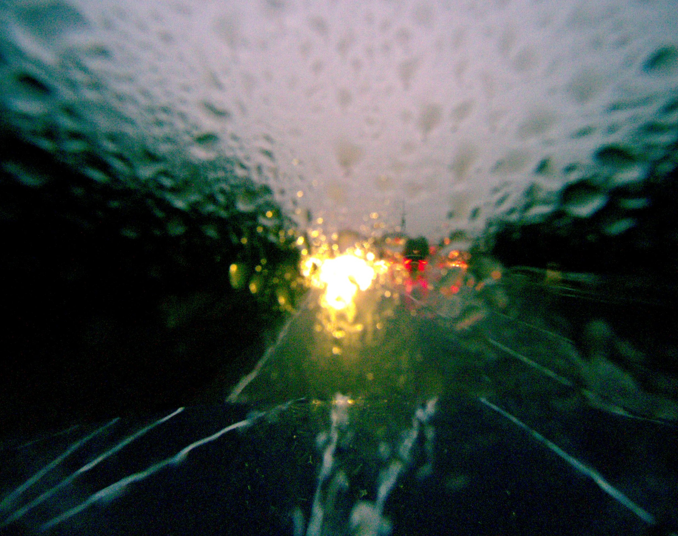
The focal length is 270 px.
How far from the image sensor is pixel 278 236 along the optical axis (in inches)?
1311

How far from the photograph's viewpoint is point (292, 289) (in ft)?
49.4

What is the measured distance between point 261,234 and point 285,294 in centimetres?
2548

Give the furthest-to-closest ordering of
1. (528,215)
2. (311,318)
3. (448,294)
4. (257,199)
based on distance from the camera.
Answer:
(257,199) > (528,215) > (448,294) > (311,318)

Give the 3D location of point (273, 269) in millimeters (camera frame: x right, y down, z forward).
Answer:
(-6896, 150, 28129)

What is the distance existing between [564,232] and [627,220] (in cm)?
388

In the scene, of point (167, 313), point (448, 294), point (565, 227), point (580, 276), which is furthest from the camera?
point (565, 227)

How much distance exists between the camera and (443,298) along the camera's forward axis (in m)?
10.3

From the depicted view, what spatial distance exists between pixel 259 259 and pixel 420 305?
17.9 m

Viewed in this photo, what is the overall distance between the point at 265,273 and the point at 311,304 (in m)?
15.7

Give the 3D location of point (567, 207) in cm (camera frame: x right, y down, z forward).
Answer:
(1703, -449, 2000)

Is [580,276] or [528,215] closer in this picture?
[580,276]

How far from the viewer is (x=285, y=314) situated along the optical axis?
868 centimetres

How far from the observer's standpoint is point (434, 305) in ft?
29.2

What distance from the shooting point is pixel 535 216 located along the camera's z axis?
83.2 feet

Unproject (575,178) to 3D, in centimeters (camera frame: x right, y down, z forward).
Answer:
(1762, -669, 1995)

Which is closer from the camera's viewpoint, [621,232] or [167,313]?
[167,313]

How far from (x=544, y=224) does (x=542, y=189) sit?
3146 mm

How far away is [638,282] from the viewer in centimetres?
1258

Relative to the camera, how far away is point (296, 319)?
7803 mm

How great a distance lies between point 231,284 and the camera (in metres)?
18.2

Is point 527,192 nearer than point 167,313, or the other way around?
point 167,313

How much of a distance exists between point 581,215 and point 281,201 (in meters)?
62.4
